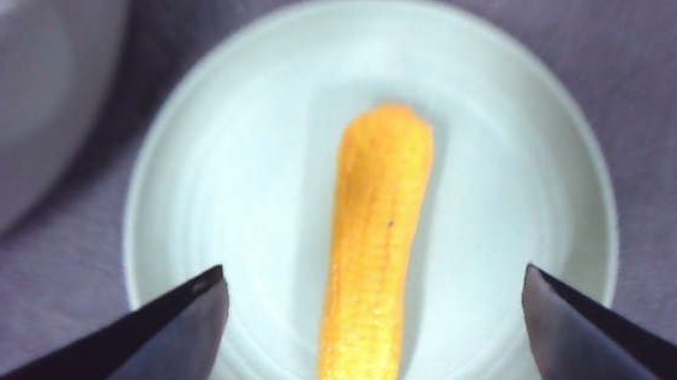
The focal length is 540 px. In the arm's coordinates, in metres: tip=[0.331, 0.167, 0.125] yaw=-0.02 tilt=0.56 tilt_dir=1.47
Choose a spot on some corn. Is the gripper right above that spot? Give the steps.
Corn: pixel (387, 145)
Where the gripper would land: (364, 278)
Offset right in the image ≈ 0.007 m
Offset up in the image ≈ 0.051 m
Image right, in the arm's axes = (cos(yaw), sin(yaw)) = (cos(-0.02), sin(-0.02)) = (1.000, -0.020)
Image up, in the arm's axes = (-sin(yaw), cos(yaw)) = (0.020, 1.000)
Move = offset right × image right + offset up × image up = 0.007 × (1.000, -0.020) + 0.051 × (0.020, 1.000) = (0.008, 0.051) m
New position = tip + move = (0.331, 0.167) + (0.008, 0.051) = (0.339, 0.218) m
Length of the move = √(0.008² + 0.051²) = 0.052 m
Lined up (within 0.02 m)? 0.052 ≥ 0.02, so no
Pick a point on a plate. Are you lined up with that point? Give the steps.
Plate: pixel (235, 173)
Where the gripper would land: (364, 278)
Offset right in the image ≈ -0.058 m
Offset up in the image ≈ 0.046 m
Image right, in the arm's axes = (cos(yaw), sin(yaw)) = (cos(-0.02), sin(-0.02)) = (1.000, -0.020)
Image up, in the arm's axes = (-sin(yaw), cos(yaw)) = (0.020, 1.000)
Move = offset right × image right + offset up × image up = -0.058 × (1.000, -0.020) + 0.046 × (0.020, 1.000) = (-0.057, 0.047) m
New position = tip + move = (0.331, 0.167) + (-0.057, 0.047) = (0.274, 0.214) m
Length of the move = √((-0.057)² + 0.047²) = 0.074 m
Lined up (within 0.02 m)? 0.074 ≥ 0.02, so no
